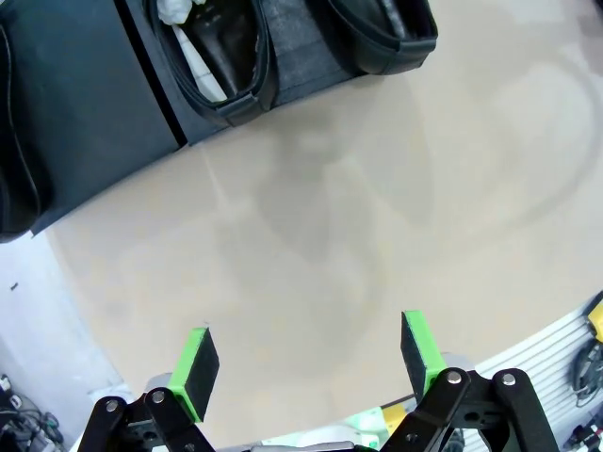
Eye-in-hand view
Depth reading at point [438, 255], in cm? Digits only.
Answer: 37.1
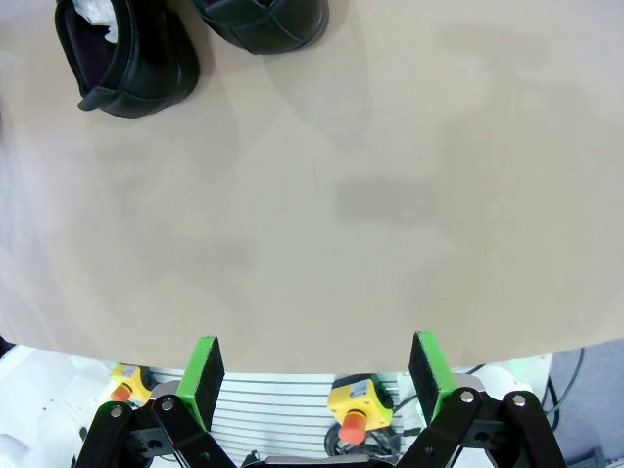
Depth reading at point [571, 88], in cm? Digits only.
Answer: 19.2
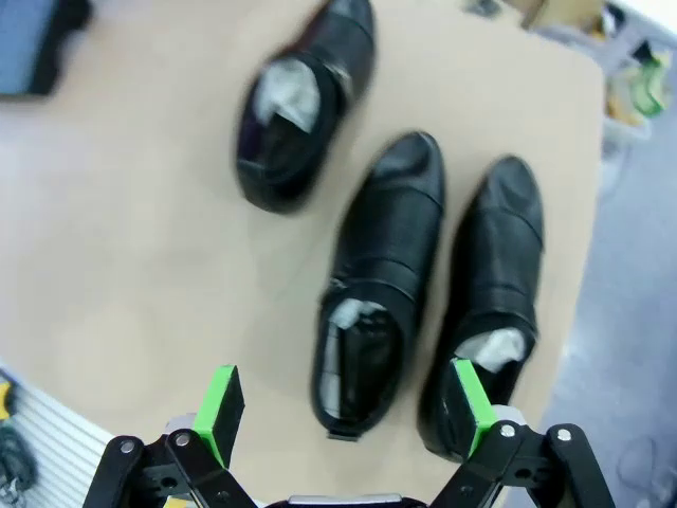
Depth reading at point [607, 374], in cm? Digits only.
Answer: 115.0
